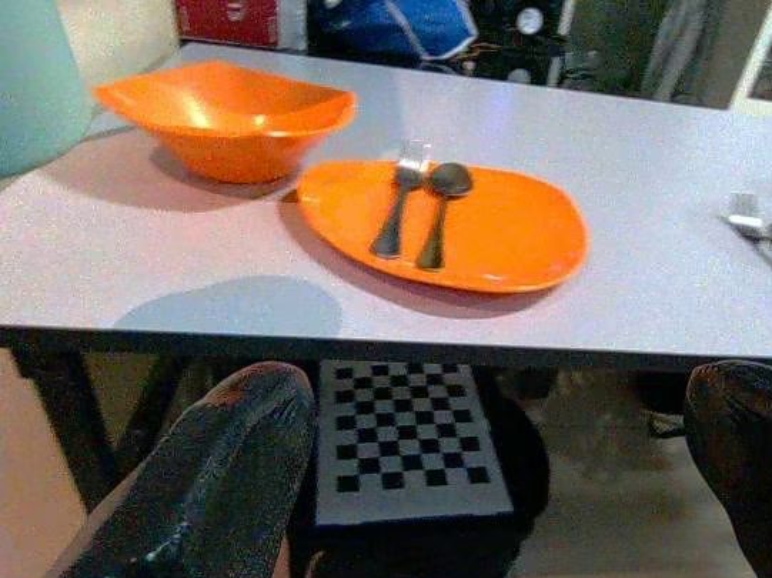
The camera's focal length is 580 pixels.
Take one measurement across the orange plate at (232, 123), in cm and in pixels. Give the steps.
Real size ≈ 17.0 cm
Edge pixels: (95, 91), (318, 143)
Size in the image = sqrt((318 - 95)^2 + (143 - 91)^2) = 229 px
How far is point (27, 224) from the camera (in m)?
0.37
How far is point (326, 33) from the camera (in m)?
0.94
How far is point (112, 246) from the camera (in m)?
0.36
